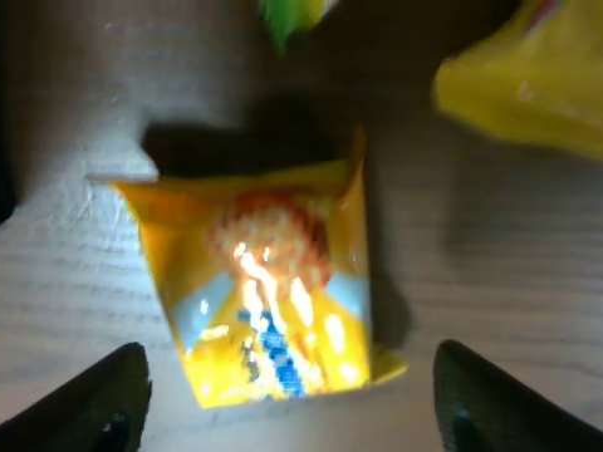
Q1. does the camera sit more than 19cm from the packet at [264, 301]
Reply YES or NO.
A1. NO

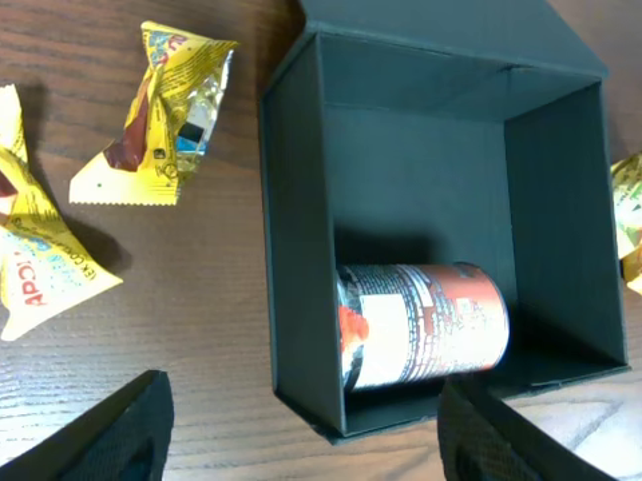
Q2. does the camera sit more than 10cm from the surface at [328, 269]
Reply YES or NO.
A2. YES

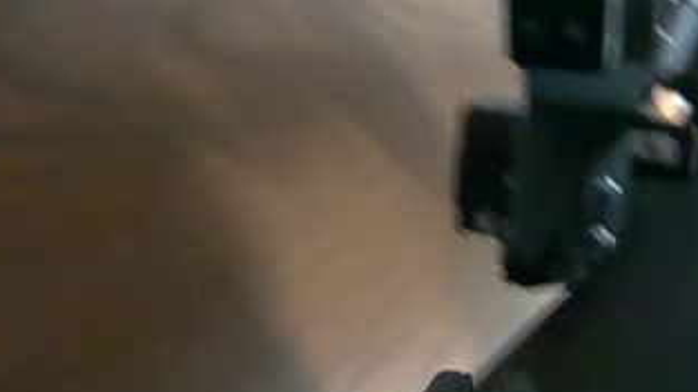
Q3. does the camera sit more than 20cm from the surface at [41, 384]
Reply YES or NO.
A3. YES

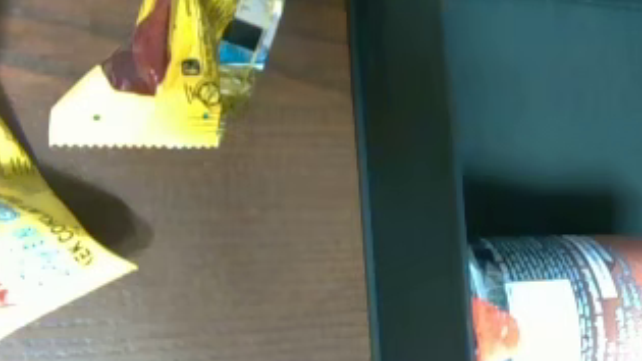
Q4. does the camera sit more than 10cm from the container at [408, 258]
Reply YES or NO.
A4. YES

